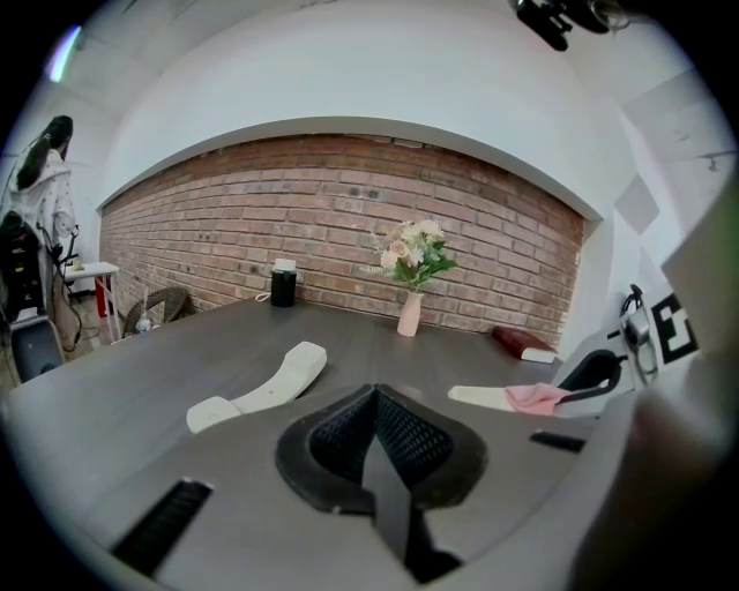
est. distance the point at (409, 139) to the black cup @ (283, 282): 67.1cm
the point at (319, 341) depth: 38.0cm
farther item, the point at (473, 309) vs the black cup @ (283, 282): The point at (473, 309)
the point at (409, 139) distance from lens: 49.3cm
